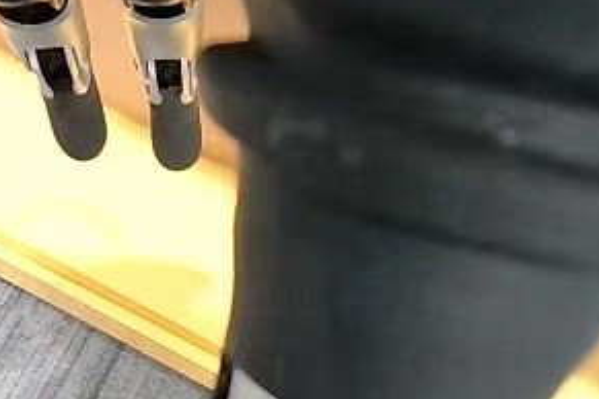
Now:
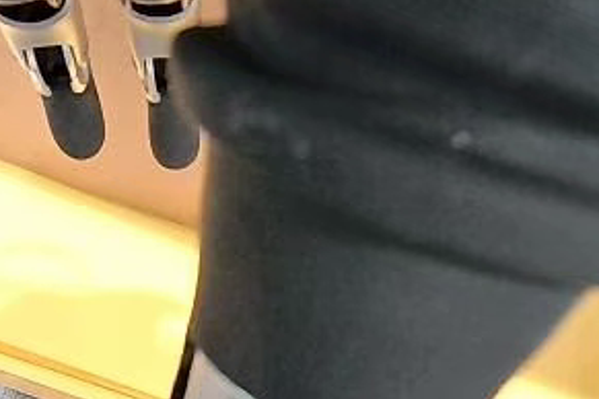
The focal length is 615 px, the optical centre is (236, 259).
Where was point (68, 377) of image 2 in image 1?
[106, 298]
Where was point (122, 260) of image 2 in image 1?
[170, 193]
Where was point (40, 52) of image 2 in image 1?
on the gripper
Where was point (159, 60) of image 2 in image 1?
on the gripper
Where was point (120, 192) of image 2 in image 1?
hidden
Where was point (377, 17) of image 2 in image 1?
on the gripper
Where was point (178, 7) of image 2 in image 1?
on the gripper
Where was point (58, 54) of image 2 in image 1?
on the gripper
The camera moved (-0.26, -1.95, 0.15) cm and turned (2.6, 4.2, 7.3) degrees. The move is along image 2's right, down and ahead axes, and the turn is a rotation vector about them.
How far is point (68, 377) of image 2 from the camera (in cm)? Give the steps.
Same point in image 1: (106, 298)
Lens distortion: small
Without the rotation = (106, 298) rotated by (-2.6, -4.2, -7.3) degrees = (65, 347)
Parallax in y = 347 - 377 = -30 px
Pixels from centre = 347 - 259 = 88 px
Depth = (focal length · move down - pixels from centre · move ahead) / parallax = (615 · (-1.95) - 88 · 0.15) / (-30) = (-1199.25 - 13.2) / (-30) = -1212.45 / (-30) = 40.4 cm
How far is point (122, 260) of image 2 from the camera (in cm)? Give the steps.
Same point in image 1: (170, 193)
Lens distortion: small
Without the rotation = (170, 193) rotated by (-2.6, -4.2, -7.3) degrees = (118, 232)
Parallax in y = 232 - 260 = -28 px
Pixels from centre = 232 - 259 = -27 px
Depth = (focal length · move down - pixels from centre · move ahead) / parallax = (615 · (-1.95) - (-27) · 0.15) / (-28) = (-1199.25 - (-4.05)) / (-28) = -1195.2 / (-28) = 42.7 cm
